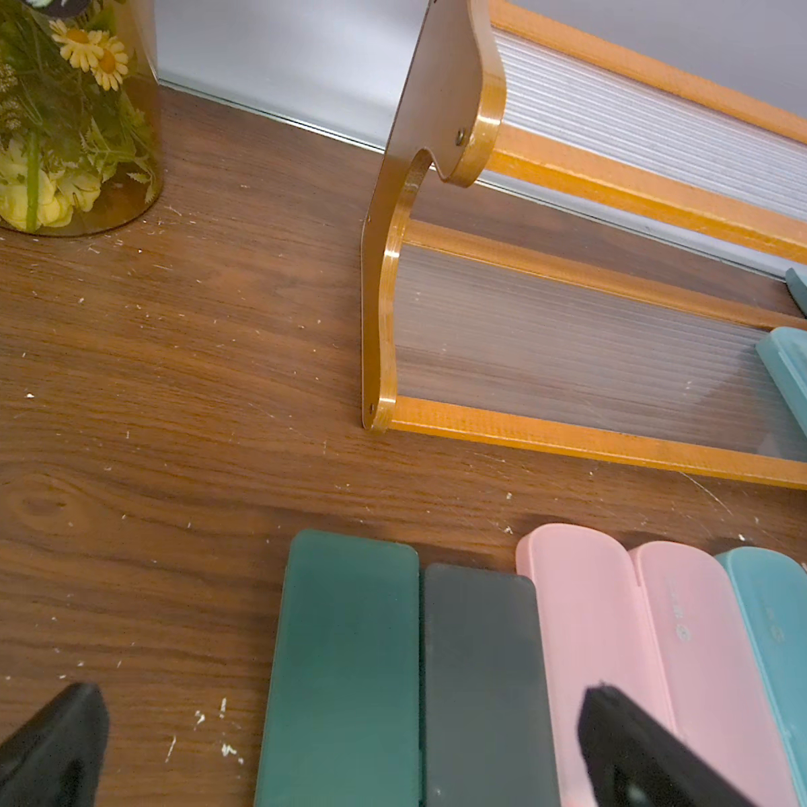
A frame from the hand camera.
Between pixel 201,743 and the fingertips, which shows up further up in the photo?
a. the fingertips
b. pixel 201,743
a
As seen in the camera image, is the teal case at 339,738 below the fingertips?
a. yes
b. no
a
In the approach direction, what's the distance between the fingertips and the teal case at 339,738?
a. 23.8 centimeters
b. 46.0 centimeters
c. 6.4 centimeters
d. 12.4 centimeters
c
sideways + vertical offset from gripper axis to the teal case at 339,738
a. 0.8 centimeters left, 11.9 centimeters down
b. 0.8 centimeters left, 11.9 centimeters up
a
